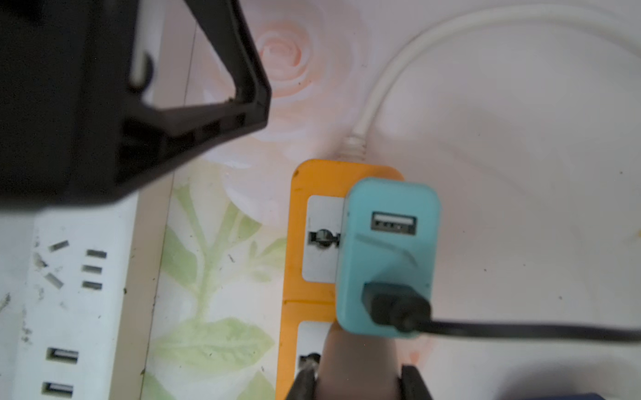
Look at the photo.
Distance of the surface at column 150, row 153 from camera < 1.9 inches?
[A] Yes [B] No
[B]
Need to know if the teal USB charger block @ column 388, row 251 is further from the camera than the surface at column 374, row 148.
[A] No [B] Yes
[A]
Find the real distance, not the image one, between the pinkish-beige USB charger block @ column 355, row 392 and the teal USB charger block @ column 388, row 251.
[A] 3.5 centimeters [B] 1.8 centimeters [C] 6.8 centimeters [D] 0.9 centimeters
[A]
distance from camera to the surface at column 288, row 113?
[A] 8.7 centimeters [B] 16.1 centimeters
[B]
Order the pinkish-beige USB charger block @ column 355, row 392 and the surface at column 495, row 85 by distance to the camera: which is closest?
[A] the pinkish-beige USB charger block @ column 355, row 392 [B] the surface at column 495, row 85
[A]
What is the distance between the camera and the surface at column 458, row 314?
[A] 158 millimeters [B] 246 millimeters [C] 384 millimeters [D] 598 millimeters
[A]
